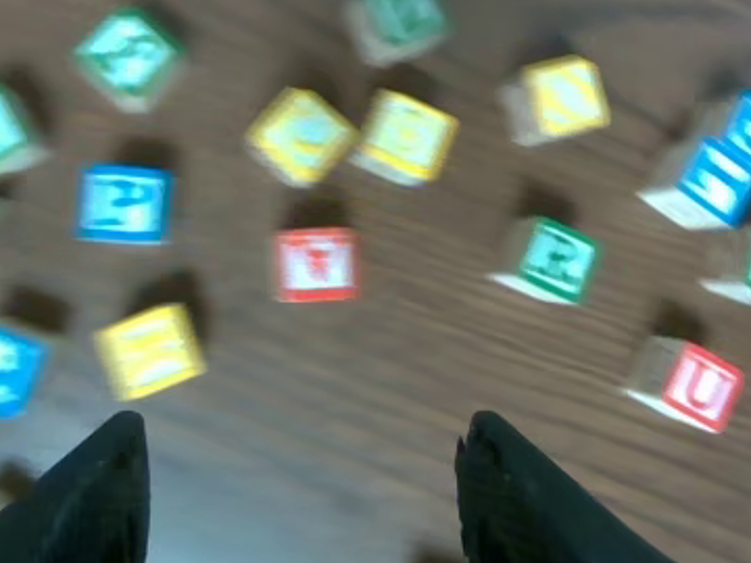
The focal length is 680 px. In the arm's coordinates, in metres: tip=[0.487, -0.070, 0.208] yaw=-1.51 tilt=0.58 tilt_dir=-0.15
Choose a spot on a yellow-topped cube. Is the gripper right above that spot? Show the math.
Yellow-topped cube: at (149, 345)
Spot straight below the gripper: (231, 335)
Error right in the picture ~ -0.034 m
Error up in the picture ~ -0.001 m
Picture right, in the arm's axes = (cos(yaw), sin(yaw)) = (cos(-1.51), sin(-1.51)) = (0.061, -0.998)
Picture up, in the arm's axes = (-sin(yaw), cos(yaw)) = (0.998, 0.061)
Move = error right * picture right + error up * picture up = -0.034 * (0.061, -0.998) + (-0.001) * (0.998, 0.061) = (-0.003, 0.034) m
Target = tip + move = (0.487, -0.070) + (-0.003, 0.034) = (0.484, -0.036) m
Distance to move = sqrt((-0.003)**2 + 0.034**2) = 0.034 m
Lined up (within 0.02 m)? 0.034 >= 0.02, so no
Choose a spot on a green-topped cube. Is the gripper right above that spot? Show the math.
Green-topped cube: at (130, 55)
Spot straight below the gripper: (231, 335)
Error right in the picture ~ -0.045 m
Error up in the picture ~ 0.117 m
Picture right, in the arm's axes = (cos(yaw), sin(yaw)) = (cos(-1.51), sin(-1.51)) = (0.061, -0.998)
Picture up, in the arm's axes = (-sin(yaw), cos(yaw)) = (0.998, 0.061)
Move = error right * picture right + error up * picture up = -0.045 * (0.061, -0.998) + 0.117 * (0.998, 0.061) = (0.114, 0.052) m
Target = tip + move = (0.487, -0.070) + (0.114, 0.052) = (0.601, -0.018) m
Distance to move = sqrt(0.114**2 + 0.052**2) = 0.125 m
Lined up (within 0.02 m)? 0.125 >= 0.02, so no
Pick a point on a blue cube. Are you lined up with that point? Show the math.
Blue cube: at (124, 190)
Spot straight below the gripper: (231, 335)
Error right in the picture ~ -0.045 m
Error up in the picture ~ 0.061 m
Picture right, in the arm's axes = (cos(yaw), sin(yaw)) = (cos(-1.51), sin(-1.51)) = (0.061, -0.998)
Picture up, in the arm's axes = (-sin(yaw), cos(yaw)) = (0.998, 0.061)
Move = error right * picture right + error up * picture up = -0.045 * (0.061, -0.998) + 0.061 * (0.998, 0.061) = (0.058, 0.049) m
Target = tip + move = (0.487, -0.070) + (0.058, 0.049) = (0.545, -0.021) m
Distance to move = sqrt(0.058**2 + 0.049**2) = 0.076 m
Lined up (within 0.02 m)? 0.076 >= 0.02, so no
